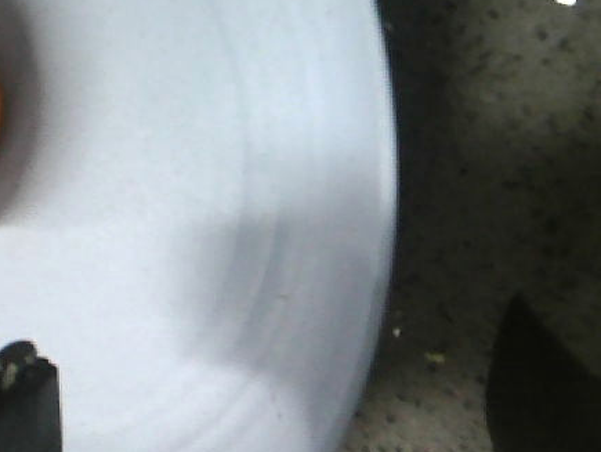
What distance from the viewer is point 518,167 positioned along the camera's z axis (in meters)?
0.136

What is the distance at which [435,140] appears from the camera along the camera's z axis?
0.140m

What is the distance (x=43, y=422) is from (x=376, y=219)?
6.4 cm

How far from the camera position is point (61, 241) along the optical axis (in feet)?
0.572

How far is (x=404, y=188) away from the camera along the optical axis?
0.144 meters

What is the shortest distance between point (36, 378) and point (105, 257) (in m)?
0.066

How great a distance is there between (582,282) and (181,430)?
9.7 centimetres

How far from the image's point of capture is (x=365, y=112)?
4.51 inches

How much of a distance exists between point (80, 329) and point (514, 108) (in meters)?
0.119

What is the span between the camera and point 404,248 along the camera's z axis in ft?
0.482

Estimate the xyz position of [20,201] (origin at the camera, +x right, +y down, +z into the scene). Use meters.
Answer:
(-0.075, -0.007, 0.178)

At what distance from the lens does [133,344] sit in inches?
6.78

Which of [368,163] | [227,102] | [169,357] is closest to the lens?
[368,163]

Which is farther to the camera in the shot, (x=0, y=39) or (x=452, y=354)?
(x=0, y=39)

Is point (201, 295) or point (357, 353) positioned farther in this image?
point (201, 295)

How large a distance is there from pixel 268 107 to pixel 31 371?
7.0 cm

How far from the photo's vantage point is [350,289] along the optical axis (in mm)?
126

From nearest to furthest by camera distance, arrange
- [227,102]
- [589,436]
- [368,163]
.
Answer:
[589,436] < [368,163] < [227,102]

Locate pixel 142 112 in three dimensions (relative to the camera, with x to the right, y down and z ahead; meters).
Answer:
(-0.037, -0.027, 0.157)

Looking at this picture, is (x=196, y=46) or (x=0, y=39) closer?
(x=196, y=46)

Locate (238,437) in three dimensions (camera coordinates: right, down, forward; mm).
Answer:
(-14, 47, 155)

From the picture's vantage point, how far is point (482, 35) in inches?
5.25

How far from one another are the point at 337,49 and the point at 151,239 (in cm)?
7.1
